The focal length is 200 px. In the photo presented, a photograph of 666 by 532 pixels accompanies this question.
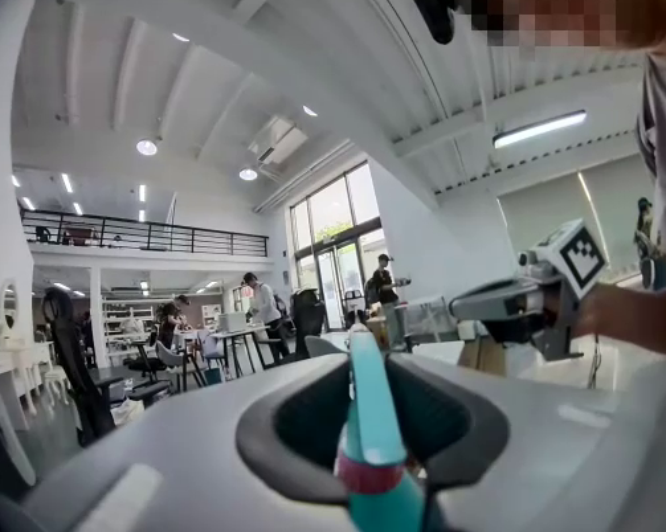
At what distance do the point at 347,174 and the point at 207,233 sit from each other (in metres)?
4.775

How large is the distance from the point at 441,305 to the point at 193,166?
804.7 centimetres

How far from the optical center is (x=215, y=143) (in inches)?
201.79

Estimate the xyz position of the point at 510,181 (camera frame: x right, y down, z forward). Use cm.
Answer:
(320.9, -154.5, 263.0)

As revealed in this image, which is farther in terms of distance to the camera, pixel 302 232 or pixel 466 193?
pixel 302 232

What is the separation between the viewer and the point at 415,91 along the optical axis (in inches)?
52.62

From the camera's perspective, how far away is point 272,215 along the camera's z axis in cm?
732.1

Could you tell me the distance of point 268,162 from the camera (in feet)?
17.905

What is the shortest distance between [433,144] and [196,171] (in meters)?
7.073

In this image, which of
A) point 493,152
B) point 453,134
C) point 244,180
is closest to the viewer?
point 453,134

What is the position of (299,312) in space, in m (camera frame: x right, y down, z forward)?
(-0.307, 0.431, 1.830)

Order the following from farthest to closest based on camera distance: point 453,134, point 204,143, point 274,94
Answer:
point 204,143 → point 274,94 → point 453,134

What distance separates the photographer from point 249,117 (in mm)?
4506

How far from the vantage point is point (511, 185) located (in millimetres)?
2630

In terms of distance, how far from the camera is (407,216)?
4.039 metres

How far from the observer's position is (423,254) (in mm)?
3844

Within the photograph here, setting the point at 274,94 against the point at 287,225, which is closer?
the point at 274,94

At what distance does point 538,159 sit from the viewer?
221.2 centimetres

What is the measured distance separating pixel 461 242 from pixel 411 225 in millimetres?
1117

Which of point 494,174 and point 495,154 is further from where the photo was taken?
point 494,174

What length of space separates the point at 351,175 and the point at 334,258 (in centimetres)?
243.9

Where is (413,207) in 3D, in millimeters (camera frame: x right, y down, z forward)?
(1708, -1267, 3932)

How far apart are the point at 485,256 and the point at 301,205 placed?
5.665 metres
